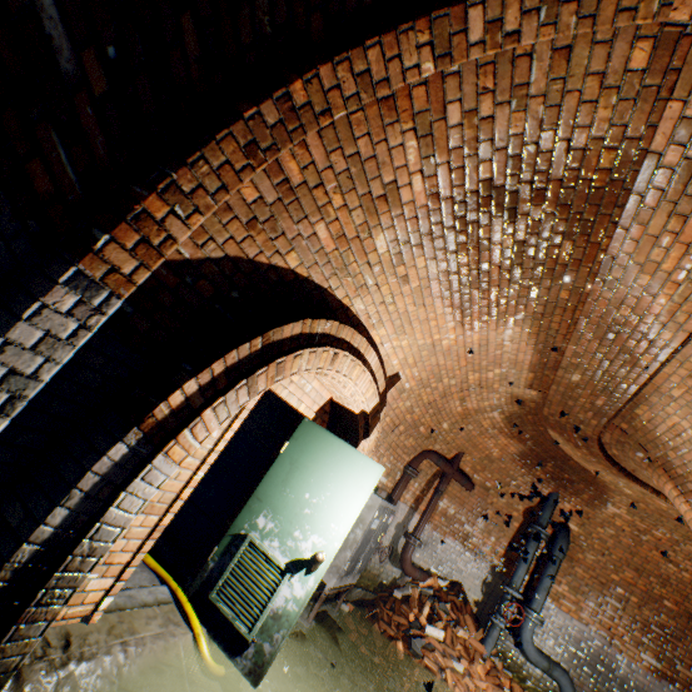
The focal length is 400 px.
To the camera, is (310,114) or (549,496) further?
(549,496)

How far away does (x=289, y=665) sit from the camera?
4692mm

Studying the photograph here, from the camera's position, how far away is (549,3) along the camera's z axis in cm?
173

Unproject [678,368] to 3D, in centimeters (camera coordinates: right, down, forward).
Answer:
(319, 21, 368)

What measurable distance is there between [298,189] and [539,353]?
12.7 feet

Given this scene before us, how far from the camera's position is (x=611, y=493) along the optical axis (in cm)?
781

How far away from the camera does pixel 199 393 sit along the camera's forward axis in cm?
241

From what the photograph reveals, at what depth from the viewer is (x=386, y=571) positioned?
8040 millimetres

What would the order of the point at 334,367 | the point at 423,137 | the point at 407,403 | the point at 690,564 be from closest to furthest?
the point at 423,137
the point at 334,367
the point at 407,403
the point at 690,564

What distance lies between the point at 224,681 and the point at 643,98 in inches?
212

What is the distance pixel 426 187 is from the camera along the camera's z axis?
2733 millimetres

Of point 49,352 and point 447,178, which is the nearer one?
point 49,352

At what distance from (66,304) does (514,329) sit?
421 cm

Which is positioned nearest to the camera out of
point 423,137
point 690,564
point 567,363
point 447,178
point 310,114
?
point 310,114

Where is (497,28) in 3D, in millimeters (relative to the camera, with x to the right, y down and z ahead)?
(736, -1545, 1834)

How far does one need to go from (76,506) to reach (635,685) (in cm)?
1057

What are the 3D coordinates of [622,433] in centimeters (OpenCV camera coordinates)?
(388, 121, 546)

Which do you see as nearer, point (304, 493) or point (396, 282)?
point (396, 282)

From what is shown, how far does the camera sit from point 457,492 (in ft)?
28.5

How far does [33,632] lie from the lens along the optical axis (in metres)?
2.14

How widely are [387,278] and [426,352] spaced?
1683 millimetres

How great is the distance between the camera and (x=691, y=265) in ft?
8.52

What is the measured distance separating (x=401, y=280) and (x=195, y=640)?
3.64 meters
